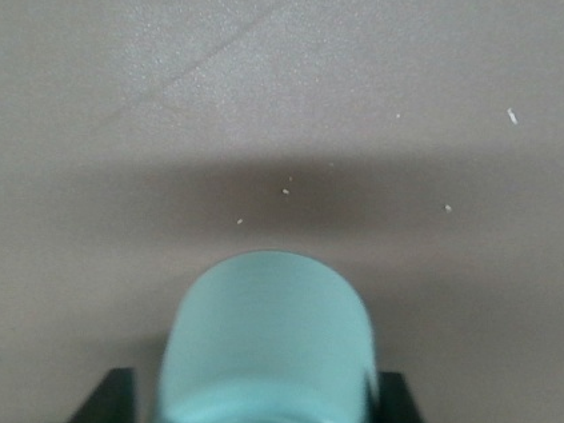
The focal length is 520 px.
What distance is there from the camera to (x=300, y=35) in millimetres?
178

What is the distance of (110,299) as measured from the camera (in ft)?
0.647

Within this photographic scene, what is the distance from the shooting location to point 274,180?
0.614ft

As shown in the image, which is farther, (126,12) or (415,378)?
(415,378)

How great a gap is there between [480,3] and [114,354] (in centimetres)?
18.6

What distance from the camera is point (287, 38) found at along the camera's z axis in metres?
0.178

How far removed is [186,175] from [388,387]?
100 millimetres

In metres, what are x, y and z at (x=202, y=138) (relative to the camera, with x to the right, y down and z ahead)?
(-0.028, -0.026, 0.185)

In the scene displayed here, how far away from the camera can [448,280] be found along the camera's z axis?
192 millimetres

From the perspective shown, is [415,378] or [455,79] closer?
[455,79]

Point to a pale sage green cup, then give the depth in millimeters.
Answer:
(266, 395), 117 millimeters

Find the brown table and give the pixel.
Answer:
[291,43]

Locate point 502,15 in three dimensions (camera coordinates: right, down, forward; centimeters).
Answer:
(7.6, -6.8, 17.4)

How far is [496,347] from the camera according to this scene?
19.6 centimetres

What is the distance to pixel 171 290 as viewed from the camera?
0.196 m

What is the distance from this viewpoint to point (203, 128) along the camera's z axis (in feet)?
0.605

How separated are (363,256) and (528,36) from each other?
97mm

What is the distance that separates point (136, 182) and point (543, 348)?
16.6cm
